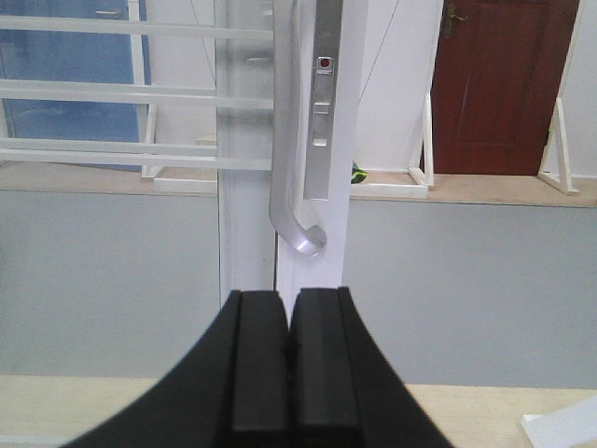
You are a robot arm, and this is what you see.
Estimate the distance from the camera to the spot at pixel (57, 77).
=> 0.496 metres.
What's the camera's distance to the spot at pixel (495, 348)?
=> 1.543 metres.
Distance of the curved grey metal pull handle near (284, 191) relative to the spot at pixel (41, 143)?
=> 0.269 metres.
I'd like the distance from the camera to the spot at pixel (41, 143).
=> 0.506 metres.
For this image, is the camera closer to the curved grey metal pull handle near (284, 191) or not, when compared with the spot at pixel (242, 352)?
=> No.
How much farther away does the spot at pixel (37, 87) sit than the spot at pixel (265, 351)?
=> 0.382 metres.
